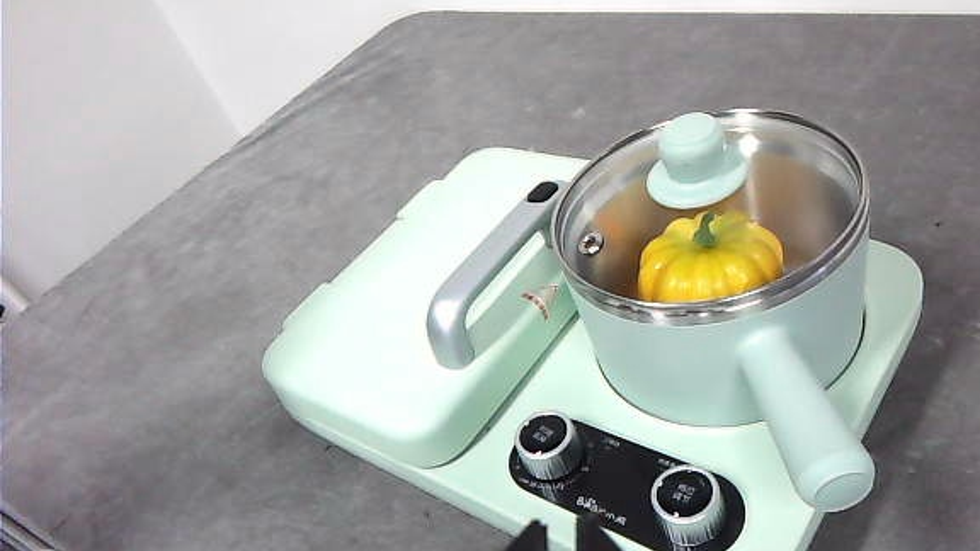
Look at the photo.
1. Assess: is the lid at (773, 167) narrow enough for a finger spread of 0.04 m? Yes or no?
No
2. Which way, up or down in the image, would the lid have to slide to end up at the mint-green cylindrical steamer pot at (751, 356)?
down
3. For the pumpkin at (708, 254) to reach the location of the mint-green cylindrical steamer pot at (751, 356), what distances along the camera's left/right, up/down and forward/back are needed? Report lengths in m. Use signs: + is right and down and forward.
(+0.008, +0.056, -0.059)
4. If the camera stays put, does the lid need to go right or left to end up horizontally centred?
left
